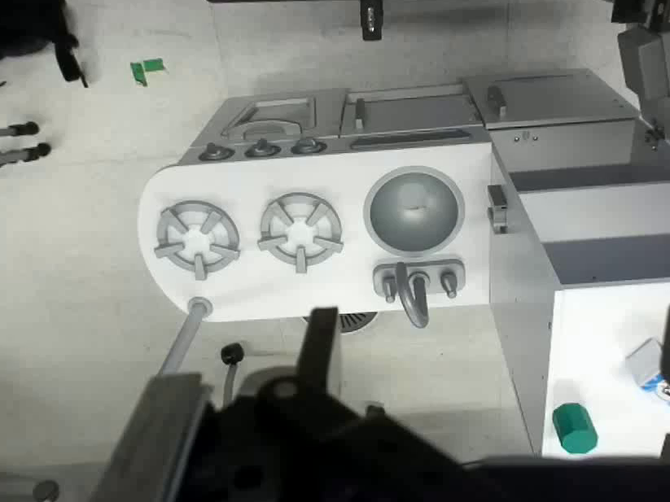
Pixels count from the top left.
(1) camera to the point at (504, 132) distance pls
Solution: Around 0.930 metres.
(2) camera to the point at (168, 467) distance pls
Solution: Around 0.095 metres.
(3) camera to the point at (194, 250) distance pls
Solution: Around 1.036 metres.
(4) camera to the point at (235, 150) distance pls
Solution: Around 1.025 metres.
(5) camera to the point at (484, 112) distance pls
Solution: Around 1.037 metres.
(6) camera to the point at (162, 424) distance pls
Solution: Around 0.105 metres.
